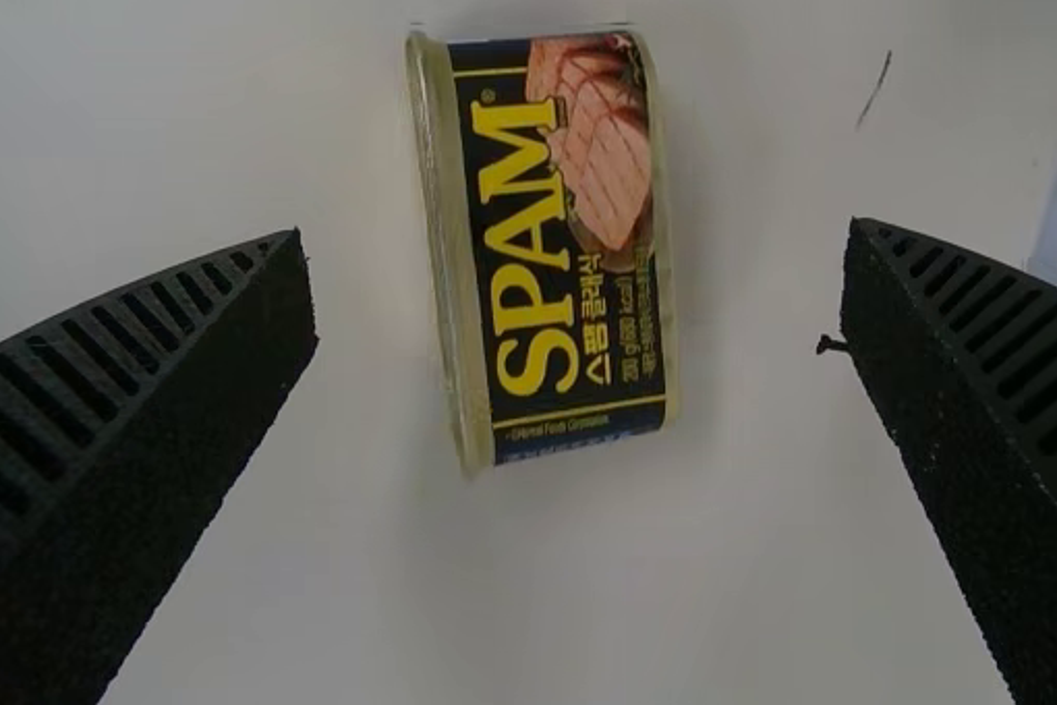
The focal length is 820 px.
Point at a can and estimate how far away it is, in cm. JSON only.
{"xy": [539, 137], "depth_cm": 16.6}
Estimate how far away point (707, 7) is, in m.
0.220
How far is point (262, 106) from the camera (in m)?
0.201
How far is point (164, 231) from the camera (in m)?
0.202
